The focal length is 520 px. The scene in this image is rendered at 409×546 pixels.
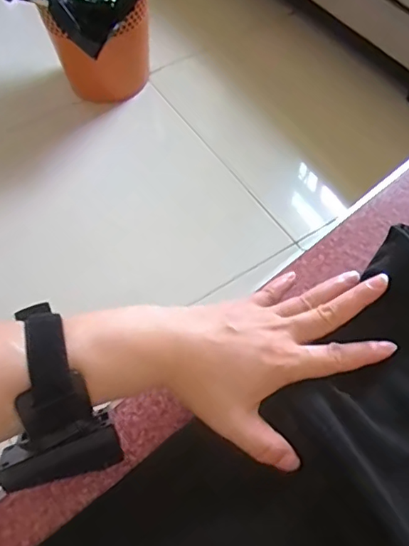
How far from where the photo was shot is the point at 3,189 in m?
1.171

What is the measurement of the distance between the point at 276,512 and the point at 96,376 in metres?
0.133

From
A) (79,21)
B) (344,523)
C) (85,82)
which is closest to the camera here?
(344,523)

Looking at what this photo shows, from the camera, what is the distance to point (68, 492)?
0.342 m

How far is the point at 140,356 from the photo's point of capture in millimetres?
301

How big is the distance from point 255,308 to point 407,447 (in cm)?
12.3

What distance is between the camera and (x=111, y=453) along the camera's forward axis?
0.328 meters

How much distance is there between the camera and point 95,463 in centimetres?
32.7

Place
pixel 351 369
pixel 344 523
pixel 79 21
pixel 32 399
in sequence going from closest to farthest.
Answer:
1. pixel 32 399
2. pixel 344 523
3. pixel 351 369
4. pixel 79 21

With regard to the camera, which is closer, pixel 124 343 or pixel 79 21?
pixel 124 343

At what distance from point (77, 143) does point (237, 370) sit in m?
0.994

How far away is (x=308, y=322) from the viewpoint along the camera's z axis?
1.127 feet

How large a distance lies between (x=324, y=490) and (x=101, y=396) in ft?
0.460

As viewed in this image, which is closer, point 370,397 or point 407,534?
point 407,534

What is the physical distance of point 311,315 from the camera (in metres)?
0.347

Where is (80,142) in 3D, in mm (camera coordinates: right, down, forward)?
(-286, -303, 1192)

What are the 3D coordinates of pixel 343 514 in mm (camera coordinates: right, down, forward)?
(79, 137, 306)

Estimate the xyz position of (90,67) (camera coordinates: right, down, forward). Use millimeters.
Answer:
(-223, -403, 1002)

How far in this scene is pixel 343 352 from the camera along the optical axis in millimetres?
338

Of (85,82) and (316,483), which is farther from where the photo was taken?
(85,82)

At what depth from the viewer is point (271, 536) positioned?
1.023ft

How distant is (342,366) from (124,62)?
92.1 cm

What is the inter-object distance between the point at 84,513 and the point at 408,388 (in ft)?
0.709
